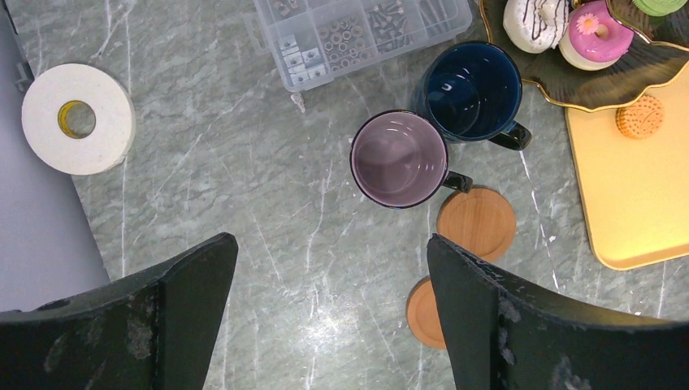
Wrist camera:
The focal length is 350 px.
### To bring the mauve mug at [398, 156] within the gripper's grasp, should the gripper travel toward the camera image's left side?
No

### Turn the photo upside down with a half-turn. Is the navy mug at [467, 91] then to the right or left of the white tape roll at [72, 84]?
Left

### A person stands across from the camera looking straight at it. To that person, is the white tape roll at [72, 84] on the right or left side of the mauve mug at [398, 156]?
Right

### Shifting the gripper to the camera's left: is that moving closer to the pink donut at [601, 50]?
No

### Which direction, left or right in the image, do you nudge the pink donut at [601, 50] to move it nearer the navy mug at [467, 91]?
Left

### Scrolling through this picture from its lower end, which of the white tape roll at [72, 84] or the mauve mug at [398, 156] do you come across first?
The mauve mug

